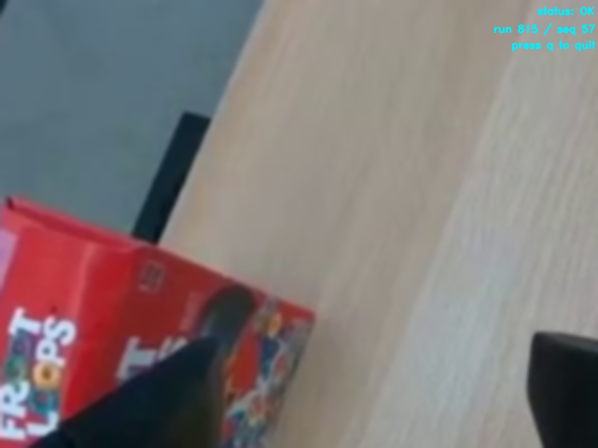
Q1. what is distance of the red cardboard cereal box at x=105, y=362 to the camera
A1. 6.5 inches from the camera.

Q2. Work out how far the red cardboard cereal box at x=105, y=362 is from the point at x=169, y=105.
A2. About 56.4 inches, straight-line.

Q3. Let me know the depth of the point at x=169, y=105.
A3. It's about 61.0 inches away.

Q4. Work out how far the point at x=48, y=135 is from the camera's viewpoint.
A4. Approximately 64.5 inches.

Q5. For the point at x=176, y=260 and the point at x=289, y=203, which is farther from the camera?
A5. It's the point at x=289, y=203.

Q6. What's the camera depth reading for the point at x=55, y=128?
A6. It's 64.3 inches away.

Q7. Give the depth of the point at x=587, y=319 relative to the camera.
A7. Looks like 9.5 inches.

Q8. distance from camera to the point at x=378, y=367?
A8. Approximately 10.3 inches.

